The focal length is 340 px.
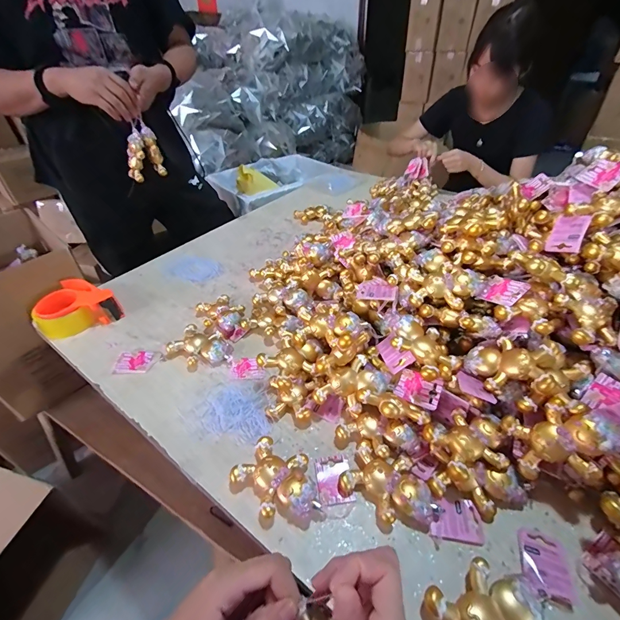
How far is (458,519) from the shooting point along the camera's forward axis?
1.319 feet

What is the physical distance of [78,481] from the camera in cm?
110.0

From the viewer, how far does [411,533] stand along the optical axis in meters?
0.395

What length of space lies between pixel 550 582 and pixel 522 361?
0.233 metres

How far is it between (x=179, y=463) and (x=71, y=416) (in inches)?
21.69

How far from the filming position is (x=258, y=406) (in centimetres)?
51.3

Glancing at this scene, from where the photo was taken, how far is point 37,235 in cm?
92.0

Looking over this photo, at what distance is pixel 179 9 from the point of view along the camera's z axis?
40.77 inches

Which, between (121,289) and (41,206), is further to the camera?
(41,206)

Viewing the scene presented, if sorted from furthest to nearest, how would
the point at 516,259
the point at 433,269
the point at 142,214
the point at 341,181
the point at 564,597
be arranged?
the point at 341,181, the point at 142,214, the point at 433,269, the point at 516,259, the point at 564,597

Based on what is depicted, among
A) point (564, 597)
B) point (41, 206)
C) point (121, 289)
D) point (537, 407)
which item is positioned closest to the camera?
point (564, 597)

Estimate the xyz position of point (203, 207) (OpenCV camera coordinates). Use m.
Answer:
(-0.382, -0.367, 1.203)

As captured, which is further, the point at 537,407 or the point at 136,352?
the point at 136,352

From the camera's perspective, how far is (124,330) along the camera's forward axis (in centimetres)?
66.5

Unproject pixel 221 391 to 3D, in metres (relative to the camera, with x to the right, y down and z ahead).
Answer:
(-0.142, 0.130, 0.539)

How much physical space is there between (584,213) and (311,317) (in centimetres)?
44.9

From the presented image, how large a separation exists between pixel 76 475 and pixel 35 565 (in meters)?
0.245

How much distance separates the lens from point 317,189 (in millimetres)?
1169

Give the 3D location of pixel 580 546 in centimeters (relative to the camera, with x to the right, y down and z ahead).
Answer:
(30.8, 26.9, 38.1)

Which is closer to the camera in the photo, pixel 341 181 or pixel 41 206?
pixel 341 181

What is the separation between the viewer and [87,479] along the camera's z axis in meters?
1.102

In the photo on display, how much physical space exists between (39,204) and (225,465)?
7.023ft

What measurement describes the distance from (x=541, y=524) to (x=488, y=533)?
66mm
